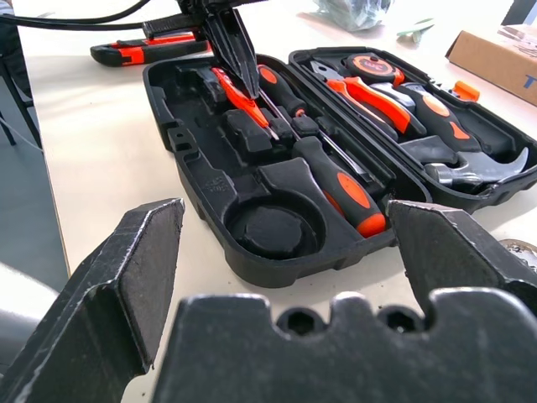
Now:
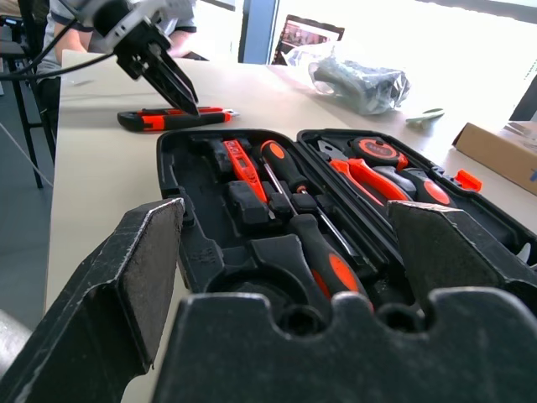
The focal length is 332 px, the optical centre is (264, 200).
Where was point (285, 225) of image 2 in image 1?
[290, 150]
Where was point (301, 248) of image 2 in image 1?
[310, 171]
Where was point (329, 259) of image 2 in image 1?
[338, 178]
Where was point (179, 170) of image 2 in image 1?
[170, 103]
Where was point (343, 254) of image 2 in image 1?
[351, 173]
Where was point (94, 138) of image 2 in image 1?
[71, 78]
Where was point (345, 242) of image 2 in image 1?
[351, 161]
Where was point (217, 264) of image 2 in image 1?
[230, 193]
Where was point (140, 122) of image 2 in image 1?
[117, 56]
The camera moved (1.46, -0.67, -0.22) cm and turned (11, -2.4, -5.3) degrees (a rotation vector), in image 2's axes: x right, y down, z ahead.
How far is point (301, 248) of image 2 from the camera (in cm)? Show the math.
In image 1: (310, 171)
Lens distortion: small
With the camera's turn undone = (310, 171) rotated by (-11, 2.4, 5.3) degrees = (324, 240)
Disparity in x = 324 − 301 = 23 px
Pixels from centre = 324 − 264 = 60 px
Depth = (focal length × move right − pixels from centre × move ahead) ÷ disparity = (332 × 1.46 − 60 × (-0.22)) ÷ 23 = (484.72 − (-13.2)) ÷ 23 = 497.92 ÷ 23 = 21.6 cm
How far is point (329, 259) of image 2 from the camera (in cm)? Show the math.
In image 1: (338, 178)
Lens distortion: small
With the camera's turn undone = (338, 178) rotated by (-11, 2.4, 5.3) degrees = (352, 250)
Disparity in x = 352 − 329 = 23 px
Pixels from centre = 352 − 264 = 88 px
Depth = (focal length × move right − pixels from centre × move ahead) ÷ disparity = (332 × 1.46 − 88 × (-0.22)) ÷ 23 = (484.72 − (-19.36)) ÷ 23 = 504.08 ÷ 23 = 21.9 cm
